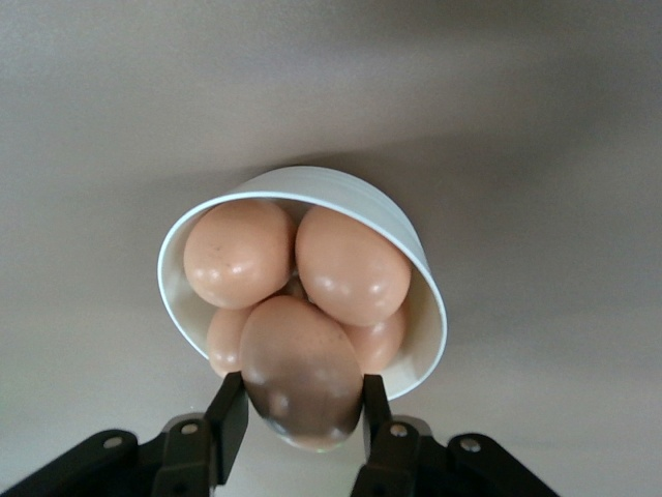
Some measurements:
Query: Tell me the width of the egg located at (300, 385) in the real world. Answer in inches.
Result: 1.6 in
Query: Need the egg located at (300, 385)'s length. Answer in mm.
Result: 56 mm
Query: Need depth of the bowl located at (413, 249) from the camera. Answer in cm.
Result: 14.7 cm
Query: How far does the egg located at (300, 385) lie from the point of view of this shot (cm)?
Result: 13.5 cm
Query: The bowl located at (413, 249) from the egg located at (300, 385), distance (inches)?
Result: 2.5 in
